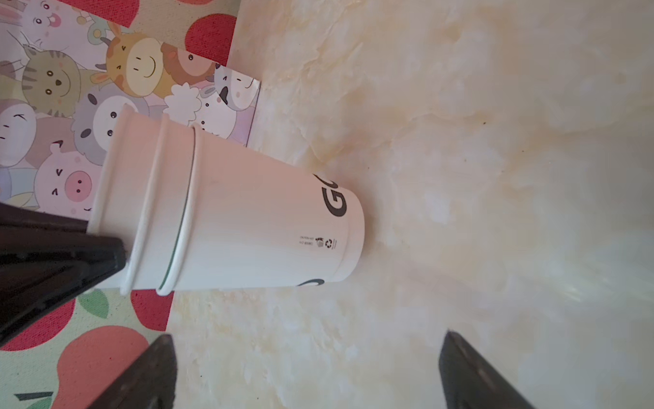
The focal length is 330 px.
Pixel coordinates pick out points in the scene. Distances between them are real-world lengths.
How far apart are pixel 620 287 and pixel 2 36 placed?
1.325ft

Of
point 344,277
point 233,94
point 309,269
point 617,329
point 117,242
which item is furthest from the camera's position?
point 233,94

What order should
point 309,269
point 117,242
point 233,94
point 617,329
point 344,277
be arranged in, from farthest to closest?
point 233,94 → point 344,277 → point 309,269 → point 617,329 → point 117,242

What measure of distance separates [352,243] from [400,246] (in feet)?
0.101

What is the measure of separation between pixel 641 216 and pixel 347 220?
12.8 cm

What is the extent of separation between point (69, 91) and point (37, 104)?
25 millimetres

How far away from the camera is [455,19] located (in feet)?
0.647

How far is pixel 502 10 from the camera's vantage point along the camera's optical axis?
17.7 cm

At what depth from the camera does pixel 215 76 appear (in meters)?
0.323

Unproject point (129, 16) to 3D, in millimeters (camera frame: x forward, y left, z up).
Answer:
(408, 274, 243)

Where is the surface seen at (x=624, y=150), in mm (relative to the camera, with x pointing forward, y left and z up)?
(140, -121, 21)

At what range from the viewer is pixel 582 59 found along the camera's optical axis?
0.152m

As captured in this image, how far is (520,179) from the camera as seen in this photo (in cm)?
16.6

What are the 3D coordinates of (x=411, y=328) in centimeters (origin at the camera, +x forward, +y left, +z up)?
(20.2, -4.8, -6.6)

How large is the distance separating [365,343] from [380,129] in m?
0.135

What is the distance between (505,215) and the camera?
0.557ft

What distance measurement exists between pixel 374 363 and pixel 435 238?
0.277 feet

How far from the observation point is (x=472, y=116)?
0.186 metres

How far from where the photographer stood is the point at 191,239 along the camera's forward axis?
0.135 metres

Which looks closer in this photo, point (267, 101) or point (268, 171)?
point (268, 171)

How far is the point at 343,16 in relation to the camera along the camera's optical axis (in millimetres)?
272

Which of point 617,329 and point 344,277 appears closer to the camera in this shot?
point 617,329

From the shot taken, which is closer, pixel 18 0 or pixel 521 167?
pixel 521 167
